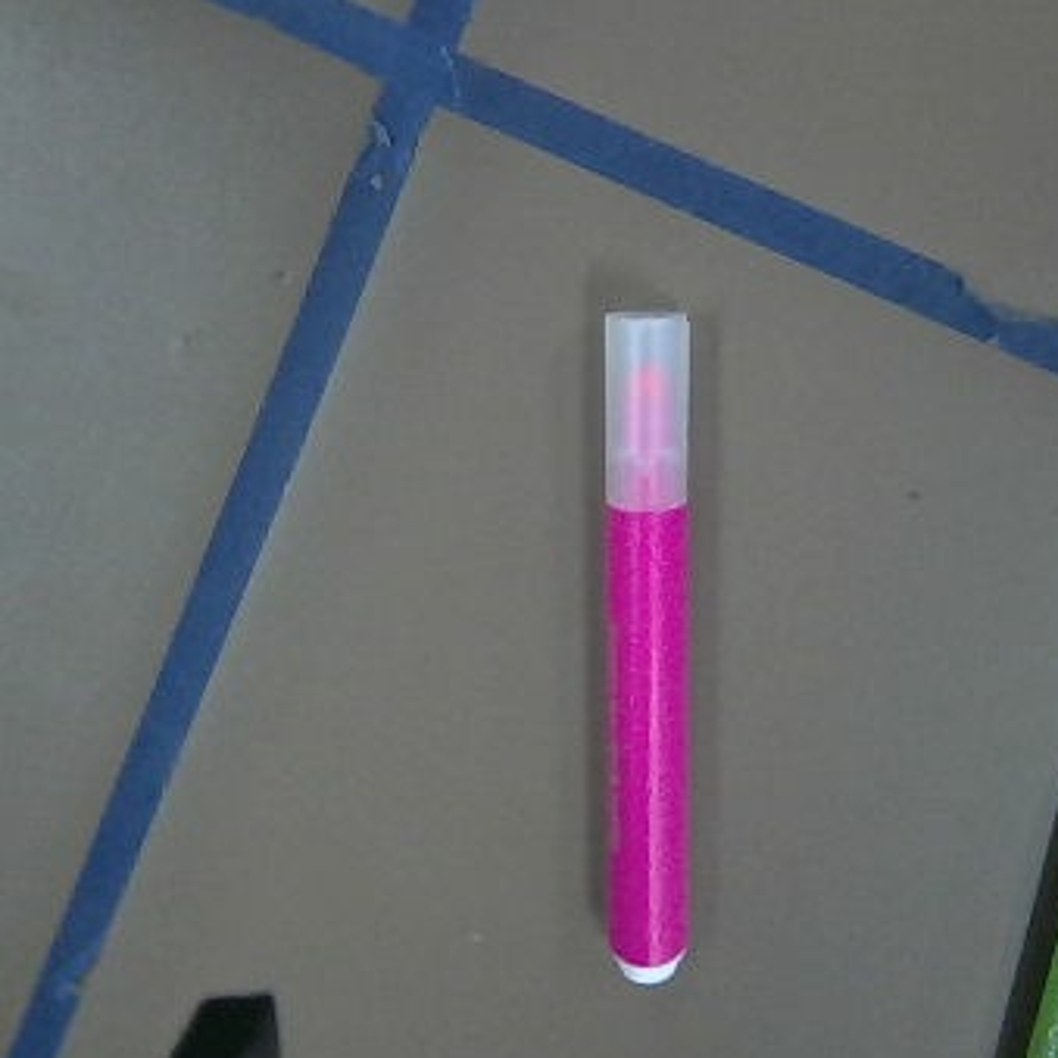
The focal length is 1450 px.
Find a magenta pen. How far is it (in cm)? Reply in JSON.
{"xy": [644, 341], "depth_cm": 26.3}
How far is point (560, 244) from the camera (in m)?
0.268
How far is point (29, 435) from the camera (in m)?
0.282
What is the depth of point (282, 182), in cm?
26.8
